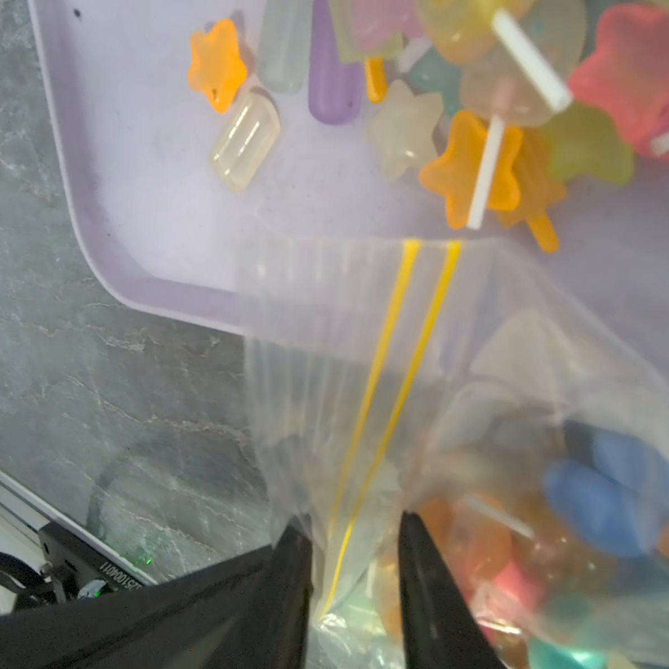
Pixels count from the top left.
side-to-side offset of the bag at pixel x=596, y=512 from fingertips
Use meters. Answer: Right by 0.055 m
